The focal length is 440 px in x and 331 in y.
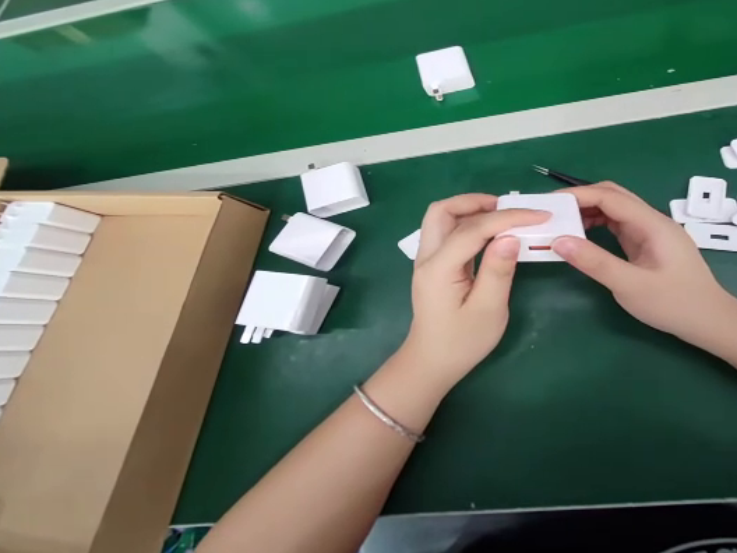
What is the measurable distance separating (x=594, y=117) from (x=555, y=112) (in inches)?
1.49

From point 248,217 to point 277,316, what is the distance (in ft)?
0.42

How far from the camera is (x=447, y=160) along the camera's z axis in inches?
15.78

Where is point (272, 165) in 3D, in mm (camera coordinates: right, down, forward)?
(-99, -152, 468)

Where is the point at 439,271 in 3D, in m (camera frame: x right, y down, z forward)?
(0.040, -0.004, 0.255)

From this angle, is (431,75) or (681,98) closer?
(681,98)

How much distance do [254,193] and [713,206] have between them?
1.373 feet

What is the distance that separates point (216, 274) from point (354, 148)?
19.6cm

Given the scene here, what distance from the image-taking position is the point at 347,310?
410 mm

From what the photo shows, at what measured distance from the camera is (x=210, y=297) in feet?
1.32

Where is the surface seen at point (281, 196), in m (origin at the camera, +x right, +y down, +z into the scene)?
(-0.085, -0.106, 0.455)

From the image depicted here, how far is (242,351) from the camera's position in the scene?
43.3 centimetres

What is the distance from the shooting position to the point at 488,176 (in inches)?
14.76

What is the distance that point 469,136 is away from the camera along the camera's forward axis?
0.39m

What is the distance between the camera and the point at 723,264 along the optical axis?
0.29 metres

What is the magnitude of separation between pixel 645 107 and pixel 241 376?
1.509 ft

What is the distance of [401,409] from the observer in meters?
0.30

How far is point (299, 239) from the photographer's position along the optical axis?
15.79 inches

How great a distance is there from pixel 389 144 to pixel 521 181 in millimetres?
147
